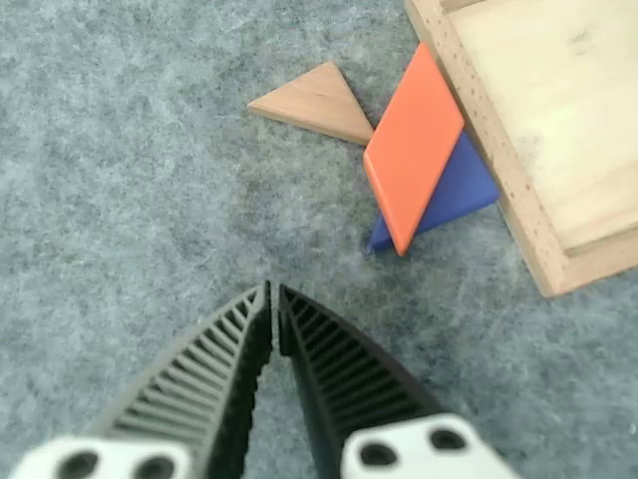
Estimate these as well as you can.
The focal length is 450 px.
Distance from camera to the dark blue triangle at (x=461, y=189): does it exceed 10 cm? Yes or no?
yes
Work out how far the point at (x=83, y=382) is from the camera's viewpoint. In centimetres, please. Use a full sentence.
In this image, the depth of the point at (x=83, y=382) is roughly 13.2 cm.
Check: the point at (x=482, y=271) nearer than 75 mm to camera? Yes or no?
no
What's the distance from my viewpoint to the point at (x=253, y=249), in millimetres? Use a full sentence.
The point at (x=253, y=249) is at a depth of 140 mm.
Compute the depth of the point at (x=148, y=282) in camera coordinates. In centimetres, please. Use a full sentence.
In camera coordinates, the point at (x=148, y=282) has a depth of 13.8 cm.
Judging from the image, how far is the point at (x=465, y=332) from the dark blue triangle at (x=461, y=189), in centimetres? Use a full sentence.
Going straight from the point at (x=465, y=332) to the dark blue triangle at (x=461, y=189) covers 4.4 cm.
